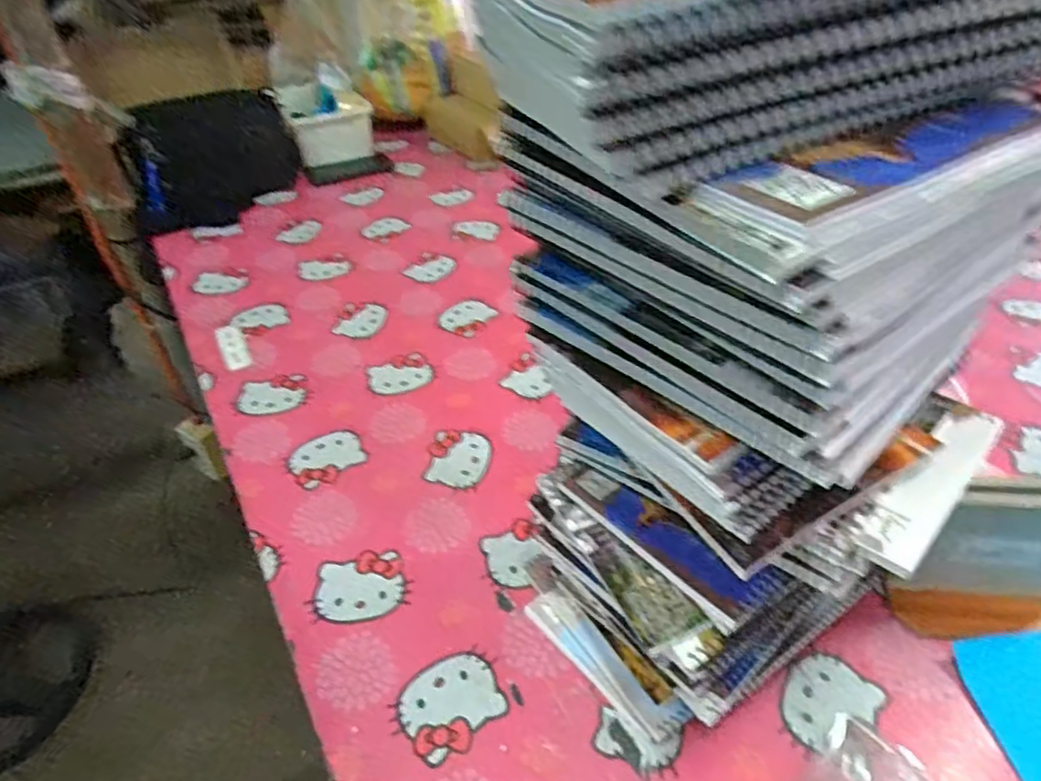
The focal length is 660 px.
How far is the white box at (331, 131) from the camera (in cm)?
129.3
